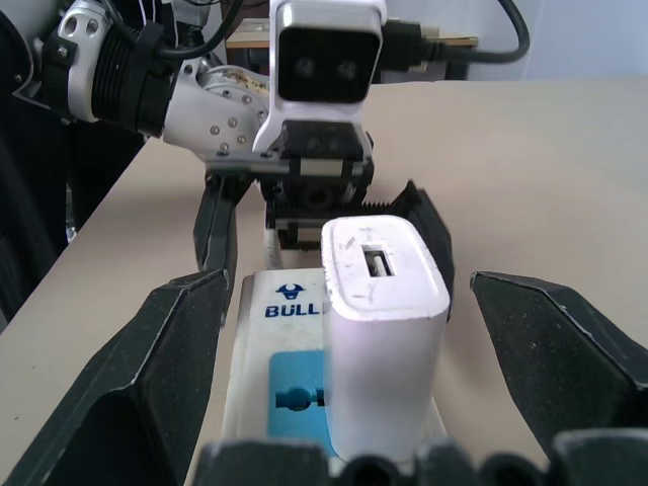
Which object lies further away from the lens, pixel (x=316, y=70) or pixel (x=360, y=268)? Pixel (x=316, y=70), it's more distant.
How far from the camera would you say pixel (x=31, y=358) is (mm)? Roughly 169 millimeters.
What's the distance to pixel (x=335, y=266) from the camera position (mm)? The depth is 94 millimeters.
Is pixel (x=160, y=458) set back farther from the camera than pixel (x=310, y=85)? no
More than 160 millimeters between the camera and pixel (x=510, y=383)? no
